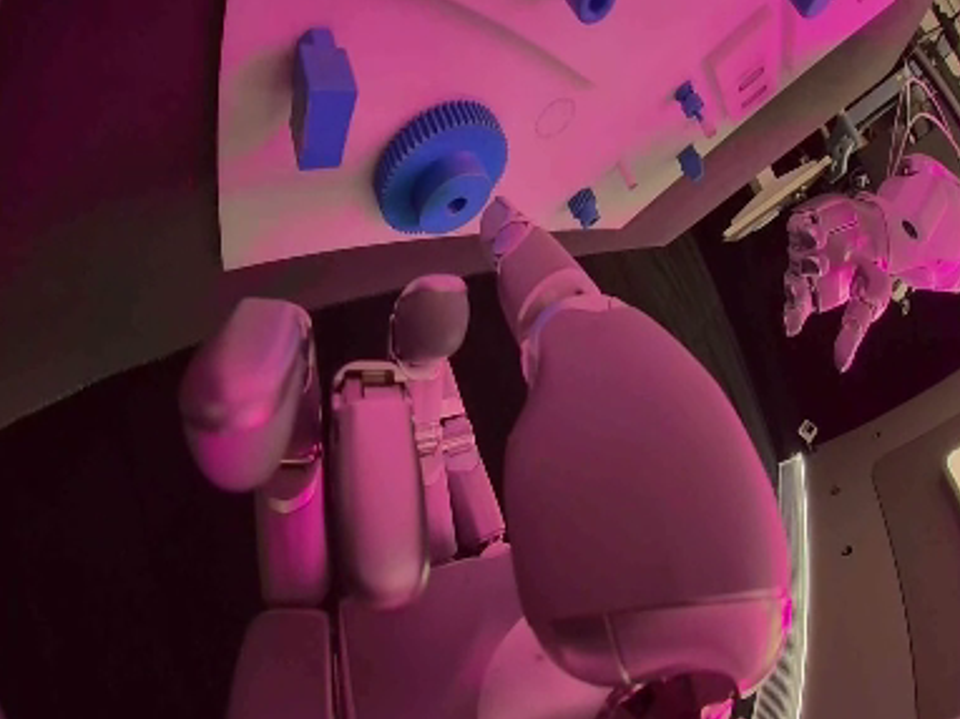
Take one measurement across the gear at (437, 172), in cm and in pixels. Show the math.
Actual span ≈ 5.6 cm
Edge pixels: (387, 223), (493, 117)
Span in the image = √((493 − 387)² + (223 − 117)²) = 150 px
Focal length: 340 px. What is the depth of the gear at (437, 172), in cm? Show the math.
Depth = focal length × actual span ÷ span in the image = 340 × 5.6 ÷ 150 = 12.7 cm
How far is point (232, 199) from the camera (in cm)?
9.1
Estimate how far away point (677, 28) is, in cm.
12.2
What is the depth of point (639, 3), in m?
0.101
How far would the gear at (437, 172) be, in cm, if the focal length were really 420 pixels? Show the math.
Depth = focal length × actual span ÷ span in the image = 420 × 5.6 ÷ 150 = 15.7 cm
